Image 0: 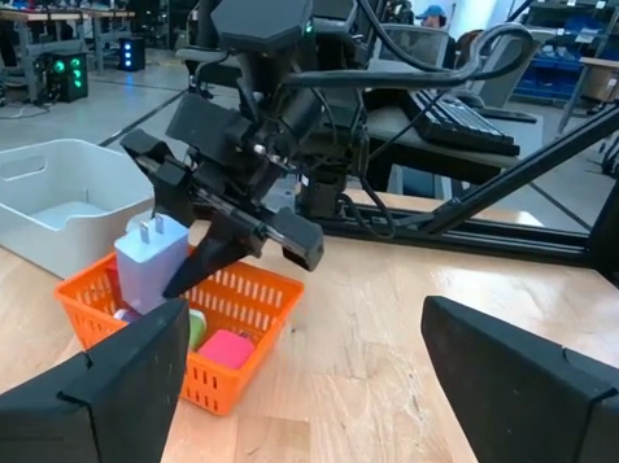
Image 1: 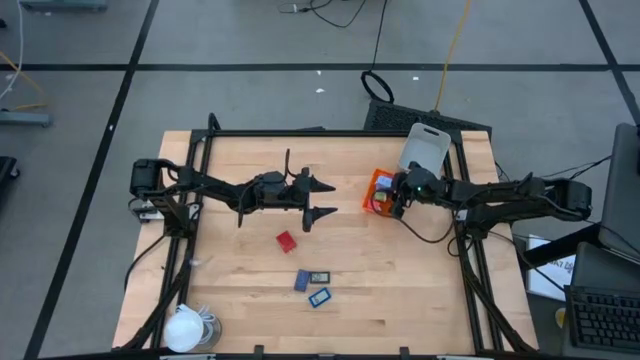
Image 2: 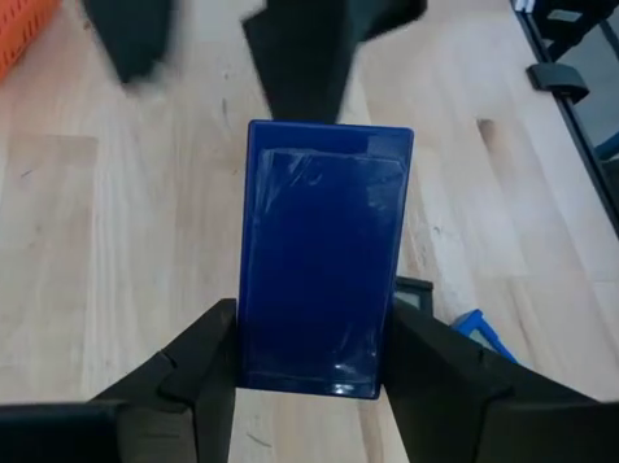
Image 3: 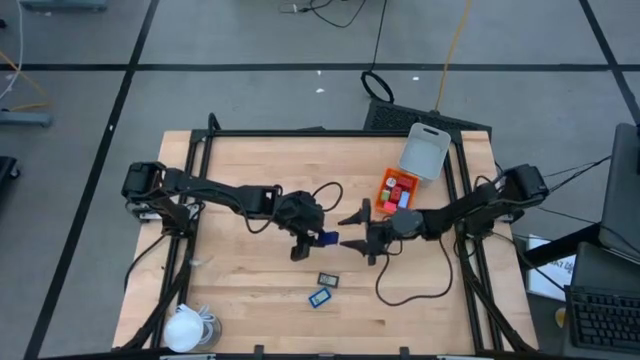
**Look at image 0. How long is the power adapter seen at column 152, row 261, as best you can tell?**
6.9cm

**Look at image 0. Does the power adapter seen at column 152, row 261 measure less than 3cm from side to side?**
no

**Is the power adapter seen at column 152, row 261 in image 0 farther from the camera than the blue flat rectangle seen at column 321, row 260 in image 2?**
yes

